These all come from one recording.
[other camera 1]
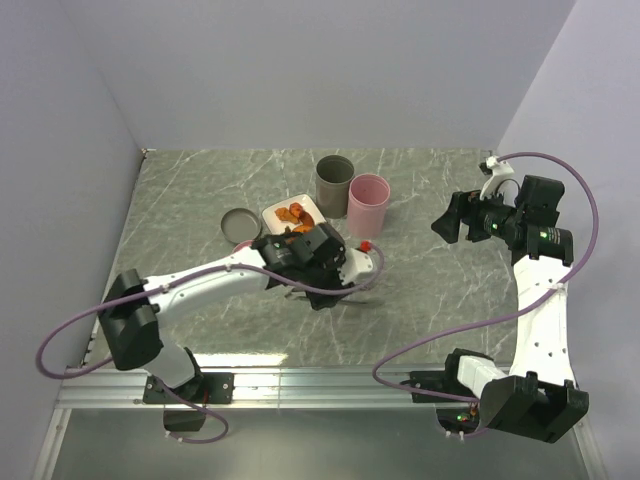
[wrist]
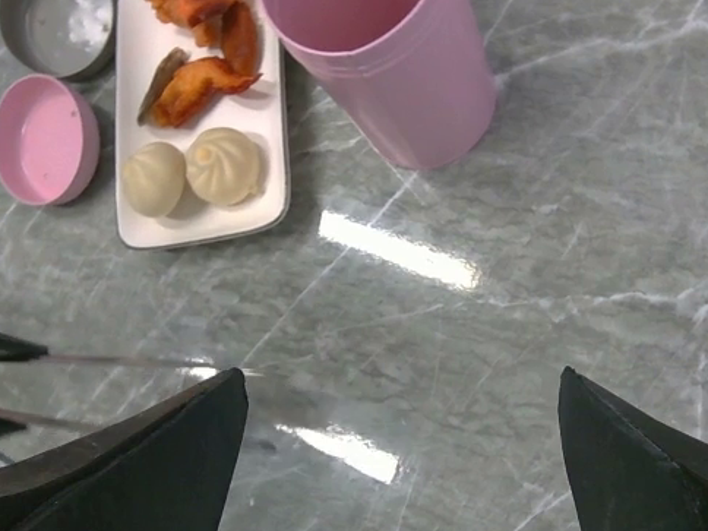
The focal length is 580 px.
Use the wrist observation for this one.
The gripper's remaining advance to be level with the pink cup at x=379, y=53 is 19.8cm.
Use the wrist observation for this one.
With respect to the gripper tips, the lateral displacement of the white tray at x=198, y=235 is 17.0cm to the left.
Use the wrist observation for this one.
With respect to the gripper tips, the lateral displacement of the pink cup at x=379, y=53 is 1.6cm to the left.
